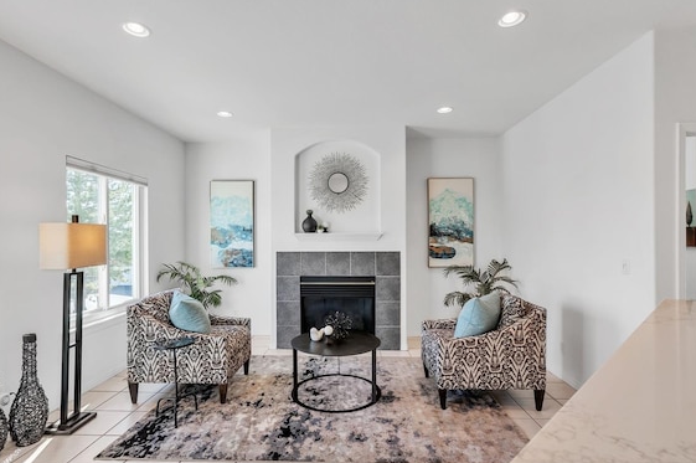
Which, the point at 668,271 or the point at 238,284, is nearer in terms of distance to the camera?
the point at 668,271

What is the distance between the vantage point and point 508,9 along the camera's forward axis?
7.29 ft

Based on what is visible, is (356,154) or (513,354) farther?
(356,154)

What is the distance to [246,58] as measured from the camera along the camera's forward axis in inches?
108

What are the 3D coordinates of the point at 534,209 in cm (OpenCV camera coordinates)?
(205, -24, 415)

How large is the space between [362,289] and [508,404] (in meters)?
2.00

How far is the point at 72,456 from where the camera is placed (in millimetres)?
2249

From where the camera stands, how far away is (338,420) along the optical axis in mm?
2718

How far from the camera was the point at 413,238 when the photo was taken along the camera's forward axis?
512 centimetres

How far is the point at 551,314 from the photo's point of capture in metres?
3.75

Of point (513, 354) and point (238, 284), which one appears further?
point (238, 284)

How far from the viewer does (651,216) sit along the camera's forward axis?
8.31 ft

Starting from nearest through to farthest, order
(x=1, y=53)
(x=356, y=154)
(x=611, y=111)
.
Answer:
1. (x=1, y=53)
2. (x=611, y=111)
3. (x=356, y=154)

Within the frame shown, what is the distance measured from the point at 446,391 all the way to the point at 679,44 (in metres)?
2.89

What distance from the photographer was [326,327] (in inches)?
120

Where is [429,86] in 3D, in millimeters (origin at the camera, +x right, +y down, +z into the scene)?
(724, -1294, 3339)

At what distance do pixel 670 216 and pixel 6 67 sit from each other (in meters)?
4.62

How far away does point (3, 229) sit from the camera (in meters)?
2.42

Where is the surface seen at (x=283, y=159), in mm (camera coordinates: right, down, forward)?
(-813, -897, 4589)

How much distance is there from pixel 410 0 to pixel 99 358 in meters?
3.88

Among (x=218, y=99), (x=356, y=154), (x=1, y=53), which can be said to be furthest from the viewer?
(x=356, y=154)

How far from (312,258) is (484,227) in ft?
7.90

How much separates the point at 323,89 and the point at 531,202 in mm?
2608
